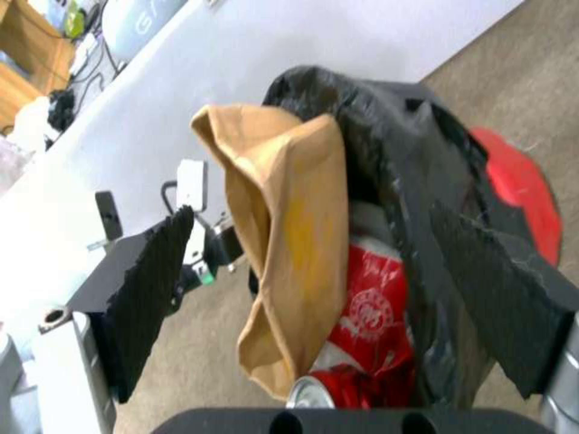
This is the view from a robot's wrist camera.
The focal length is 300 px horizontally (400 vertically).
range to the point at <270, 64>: 23.1 in
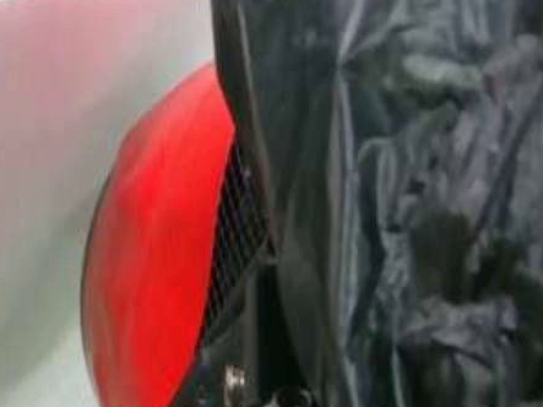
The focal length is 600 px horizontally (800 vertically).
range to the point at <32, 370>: 16.2 in
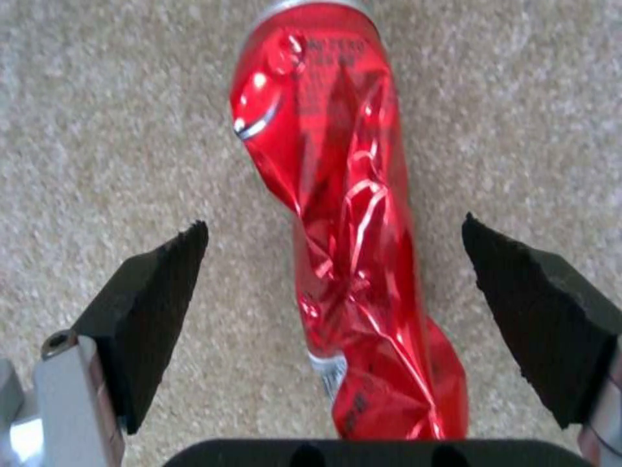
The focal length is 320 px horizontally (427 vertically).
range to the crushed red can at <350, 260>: 4.0 in
